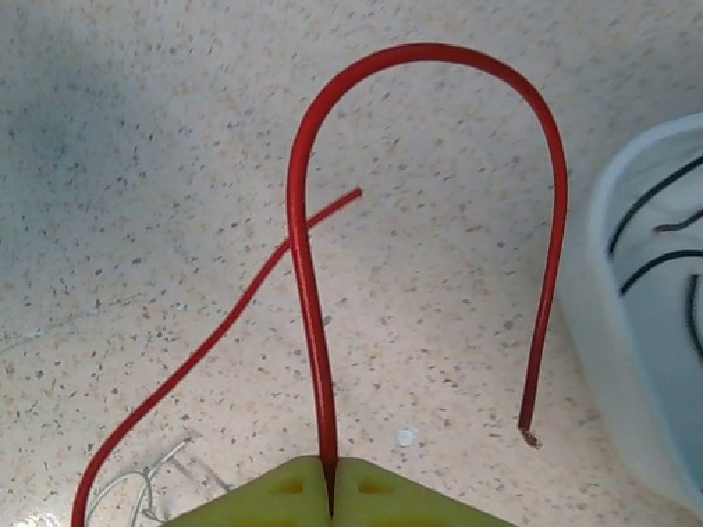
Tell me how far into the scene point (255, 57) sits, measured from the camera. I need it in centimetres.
28.4
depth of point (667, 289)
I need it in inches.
10.3
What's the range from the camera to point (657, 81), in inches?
11.5
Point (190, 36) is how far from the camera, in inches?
11.2
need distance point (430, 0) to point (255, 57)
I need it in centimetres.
9.9
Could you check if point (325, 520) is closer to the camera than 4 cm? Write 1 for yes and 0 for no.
0
